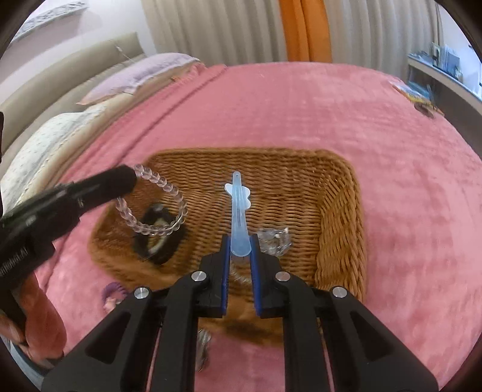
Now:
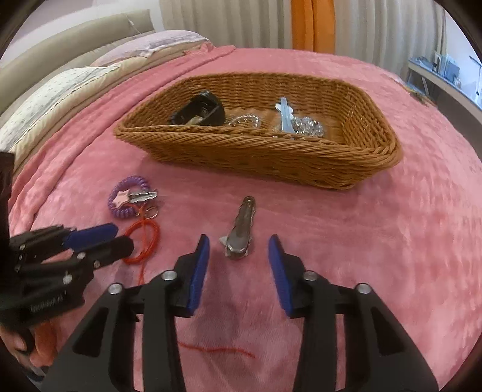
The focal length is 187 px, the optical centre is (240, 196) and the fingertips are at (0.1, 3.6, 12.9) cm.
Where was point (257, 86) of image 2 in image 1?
[224, 167]
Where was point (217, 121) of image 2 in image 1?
[171, 246]
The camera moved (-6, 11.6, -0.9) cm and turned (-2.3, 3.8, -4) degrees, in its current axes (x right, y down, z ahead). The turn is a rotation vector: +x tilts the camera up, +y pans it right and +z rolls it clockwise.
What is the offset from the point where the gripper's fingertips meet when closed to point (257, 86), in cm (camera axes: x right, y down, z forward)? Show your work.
Match in image 1: (224, 167)
Lens distortion: too large to triangulate
Depth: about 24.5 cm
Right of the camera: about 2.6 cm
Down from the camera: about -16.5 cm
Offset = (right, down, depth) - fingertips = (2.6, -16.5, 24.5) - (0.1, 3.6, 12.9) = (2.5, -20.1, 11.6) cm
Between the fingers? no
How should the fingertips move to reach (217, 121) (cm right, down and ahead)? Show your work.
Match in image 1: (171, 246)
Lens distortion: small
Corrected for the turn = (171, 246) rotated by (2.3, -3.8, 4) degrees = (154, 234)
Disparity in y = 234 - 121 = 113 px
Pixels from centre = 234 - 196 = 38 px
Depth = (focal length * move down - pixels from centre * move ahead) / disparity = (187 * 11.6 - 38 * (-0.9)) / 113 = (2169.2 - (-34.2)) / 113 = 2203.4 / 113 = 19.5 cm
Right of the camera: about -2.5 cm
Down from the camera: about -8.3 cm
Offset = (right, down, depth) - fingertips = (-2.5, -8.3, 19.5) - (0.1, 3.6, 12.9) = (-2.6, -11.9, 6.6) cm
Between the fingers? no
